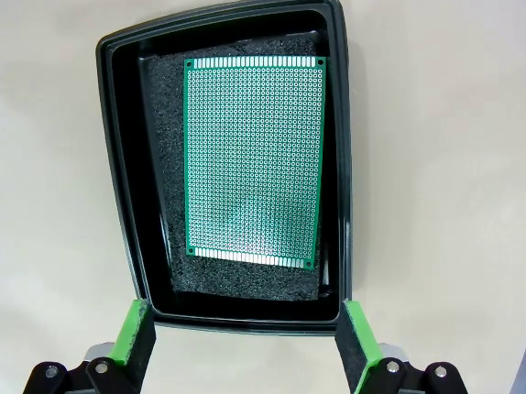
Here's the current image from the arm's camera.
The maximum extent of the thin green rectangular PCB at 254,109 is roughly 12 centimeters.
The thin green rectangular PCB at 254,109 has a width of 8 centimeters.
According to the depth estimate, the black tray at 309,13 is 14 centimeters from the camera.
